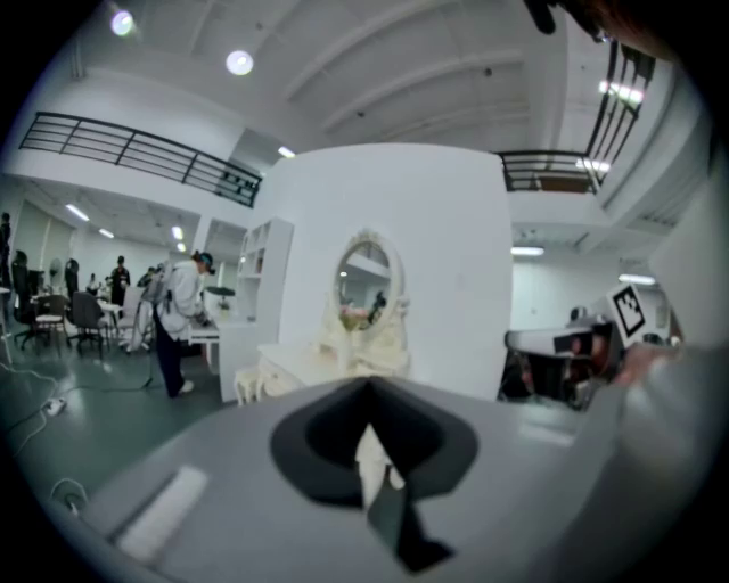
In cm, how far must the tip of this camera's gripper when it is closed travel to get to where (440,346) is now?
79.8

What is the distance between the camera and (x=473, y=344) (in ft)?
2.301

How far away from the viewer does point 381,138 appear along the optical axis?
354.2 centimetres

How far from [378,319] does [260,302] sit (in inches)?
48.24

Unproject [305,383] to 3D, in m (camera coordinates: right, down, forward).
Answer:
(-0.260, 0.400, 0.677)

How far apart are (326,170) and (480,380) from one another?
217.4cm

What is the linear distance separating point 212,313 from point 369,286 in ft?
6.308

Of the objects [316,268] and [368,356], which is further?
[316,268]

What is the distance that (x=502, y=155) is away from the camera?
1.740 meters

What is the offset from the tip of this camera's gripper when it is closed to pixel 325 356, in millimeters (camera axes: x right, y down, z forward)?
(-255, 348, 892)

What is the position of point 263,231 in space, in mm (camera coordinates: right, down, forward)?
(-1124, -667, 1681)

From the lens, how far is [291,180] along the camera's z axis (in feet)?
6.862

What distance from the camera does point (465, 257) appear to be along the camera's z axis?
30.34 inches

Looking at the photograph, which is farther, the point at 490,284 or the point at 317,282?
the point at 317,282

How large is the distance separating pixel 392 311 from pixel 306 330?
828 millimetres

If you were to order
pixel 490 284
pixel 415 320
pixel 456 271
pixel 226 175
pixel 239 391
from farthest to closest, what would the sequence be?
pixel 226 175 → pixel 239 391 → pixel 415 320 → pixel 456 271 → pixel 490 284

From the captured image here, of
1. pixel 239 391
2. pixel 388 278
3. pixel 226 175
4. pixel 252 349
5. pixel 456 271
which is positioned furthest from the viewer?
pixel 226 175

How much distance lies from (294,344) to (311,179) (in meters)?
1.792

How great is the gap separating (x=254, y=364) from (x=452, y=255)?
1.901 metres

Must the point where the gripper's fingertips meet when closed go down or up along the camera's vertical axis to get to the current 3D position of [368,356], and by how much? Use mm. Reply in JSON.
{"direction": "down", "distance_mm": 286}

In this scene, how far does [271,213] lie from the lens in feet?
7.483

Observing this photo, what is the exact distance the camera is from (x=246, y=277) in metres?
1.752

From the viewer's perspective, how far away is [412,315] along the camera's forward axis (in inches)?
35.14

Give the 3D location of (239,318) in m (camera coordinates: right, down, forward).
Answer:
(-1.422, 0.300, 1.682)

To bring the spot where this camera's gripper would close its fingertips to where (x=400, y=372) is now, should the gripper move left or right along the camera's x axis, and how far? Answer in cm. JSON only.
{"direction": "right", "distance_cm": 16.1}

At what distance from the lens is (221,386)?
1.184 meters

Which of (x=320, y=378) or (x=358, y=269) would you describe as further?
(x=358, y=269)
